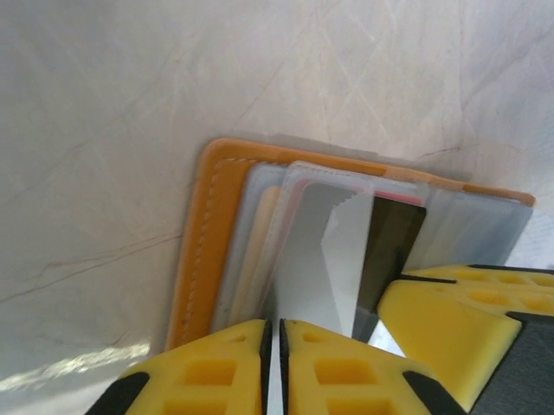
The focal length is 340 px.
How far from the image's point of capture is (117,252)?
0.071m

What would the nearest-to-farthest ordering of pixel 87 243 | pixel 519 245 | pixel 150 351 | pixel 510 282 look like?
pixel 87 243
pixel 150 351
pixel 510 282
pixel 519 245

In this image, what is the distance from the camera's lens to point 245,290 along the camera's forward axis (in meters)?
0.087

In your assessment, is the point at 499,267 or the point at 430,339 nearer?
the point at 430,339

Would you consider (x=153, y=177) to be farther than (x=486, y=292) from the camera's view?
No

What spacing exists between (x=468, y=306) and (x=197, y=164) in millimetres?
83

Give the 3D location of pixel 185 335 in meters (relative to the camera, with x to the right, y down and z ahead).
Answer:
(-0.022, 0.033, 0.088)

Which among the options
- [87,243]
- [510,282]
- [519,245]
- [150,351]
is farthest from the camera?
[519,245]

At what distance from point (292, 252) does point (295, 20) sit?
5.4cm

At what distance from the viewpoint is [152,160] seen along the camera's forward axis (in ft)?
0.219

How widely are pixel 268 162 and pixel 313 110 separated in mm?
17

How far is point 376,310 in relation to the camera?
122 millimetres

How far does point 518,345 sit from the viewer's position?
8.7cm

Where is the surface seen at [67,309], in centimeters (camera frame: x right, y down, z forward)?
(-4.3, 2.1, 7.0)

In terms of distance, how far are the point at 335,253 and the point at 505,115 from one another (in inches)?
3.95

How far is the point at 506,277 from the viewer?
4.72 inches

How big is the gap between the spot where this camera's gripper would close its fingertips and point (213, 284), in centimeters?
2.4

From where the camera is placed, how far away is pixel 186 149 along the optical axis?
2.73 inches

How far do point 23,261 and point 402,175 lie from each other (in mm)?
103

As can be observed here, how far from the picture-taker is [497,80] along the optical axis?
0.401 ft

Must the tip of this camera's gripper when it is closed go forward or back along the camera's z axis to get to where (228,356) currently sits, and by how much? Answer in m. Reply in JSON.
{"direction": "back", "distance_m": 0.024}

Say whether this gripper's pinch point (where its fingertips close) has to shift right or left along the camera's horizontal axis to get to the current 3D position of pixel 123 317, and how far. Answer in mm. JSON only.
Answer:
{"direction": "left", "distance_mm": 35}

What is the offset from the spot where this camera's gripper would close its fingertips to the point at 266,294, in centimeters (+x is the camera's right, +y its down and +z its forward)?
(-0.2, -1.2, -0.2)

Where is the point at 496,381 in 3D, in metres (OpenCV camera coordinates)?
(0.060, 0.046, 0.090)

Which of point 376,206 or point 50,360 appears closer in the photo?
point 50,360

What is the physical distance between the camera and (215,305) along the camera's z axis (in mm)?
87

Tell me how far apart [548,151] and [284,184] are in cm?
17.8
